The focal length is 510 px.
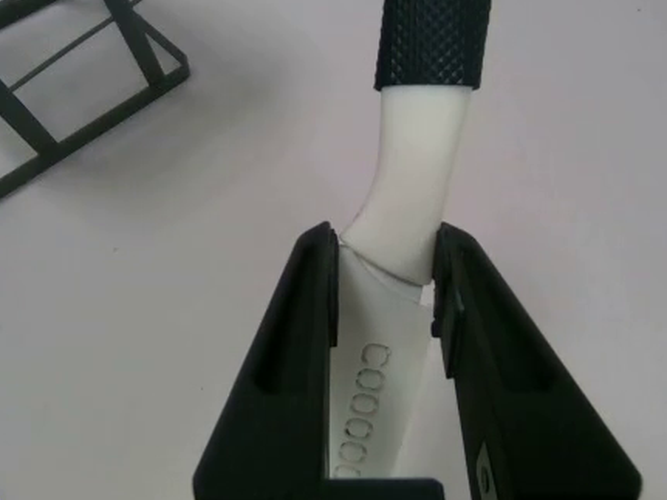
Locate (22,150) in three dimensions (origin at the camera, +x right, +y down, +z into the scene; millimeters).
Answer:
(-179, -57, 294)

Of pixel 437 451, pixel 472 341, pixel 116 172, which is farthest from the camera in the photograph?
pixel 116 172

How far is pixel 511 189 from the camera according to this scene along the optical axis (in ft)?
0.96

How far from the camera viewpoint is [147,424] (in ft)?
0.80

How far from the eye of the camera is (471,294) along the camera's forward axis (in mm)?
94

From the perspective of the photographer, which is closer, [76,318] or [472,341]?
[472,341]

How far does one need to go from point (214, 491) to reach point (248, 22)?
33.3 centimetres

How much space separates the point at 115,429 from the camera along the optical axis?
24.3 cm

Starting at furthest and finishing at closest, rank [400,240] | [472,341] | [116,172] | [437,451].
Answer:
[116,172] → [437,451] → [400,240] → [472,341]

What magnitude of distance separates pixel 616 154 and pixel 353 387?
0.26m

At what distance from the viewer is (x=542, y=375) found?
81 mm

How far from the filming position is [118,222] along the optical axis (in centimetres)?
28.3

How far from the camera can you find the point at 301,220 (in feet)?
0.93

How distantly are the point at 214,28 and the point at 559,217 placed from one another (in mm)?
250

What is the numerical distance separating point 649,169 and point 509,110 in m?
0.09

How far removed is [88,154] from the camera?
299 millimetres

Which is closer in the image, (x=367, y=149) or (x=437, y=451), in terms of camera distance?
(x=437, y=451)

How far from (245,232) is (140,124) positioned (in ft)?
0.32

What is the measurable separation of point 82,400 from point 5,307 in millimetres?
67

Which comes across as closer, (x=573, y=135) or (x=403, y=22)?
(x=403, y=22)

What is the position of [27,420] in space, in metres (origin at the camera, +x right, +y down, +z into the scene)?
(-0.147, 0.082, 0.245)

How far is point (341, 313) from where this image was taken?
0.12 m

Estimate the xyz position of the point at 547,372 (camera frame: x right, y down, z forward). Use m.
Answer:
(0.035, 0.020, 0.080)
